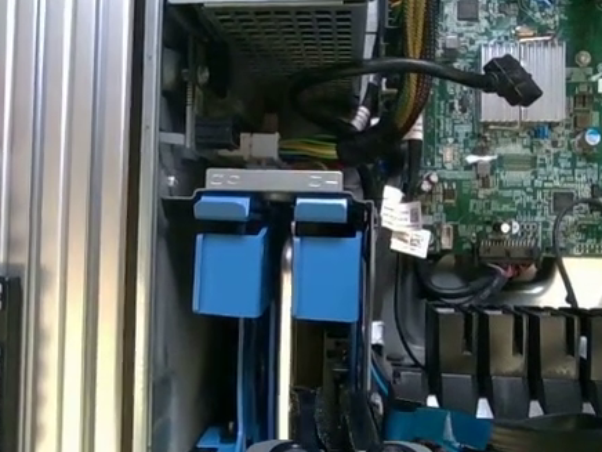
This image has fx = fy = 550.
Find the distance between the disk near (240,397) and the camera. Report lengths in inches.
7.9 in from the camera.

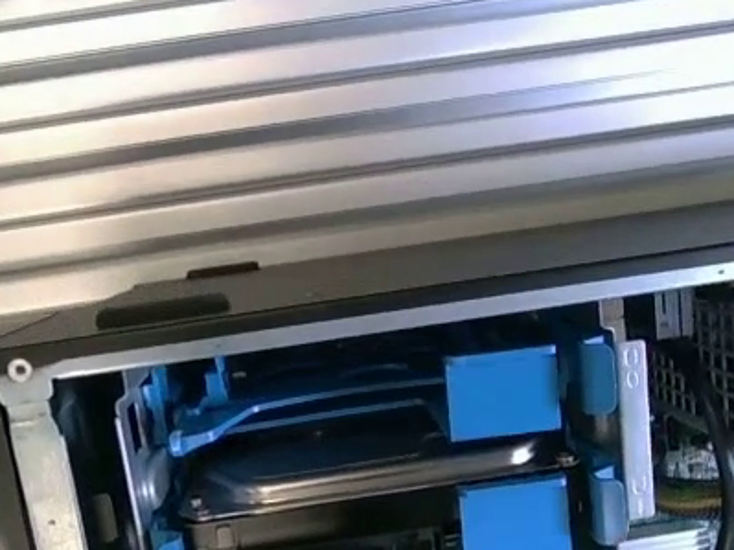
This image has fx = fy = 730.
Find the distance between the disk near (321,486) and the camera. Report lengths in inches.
6.9 in from the camera.

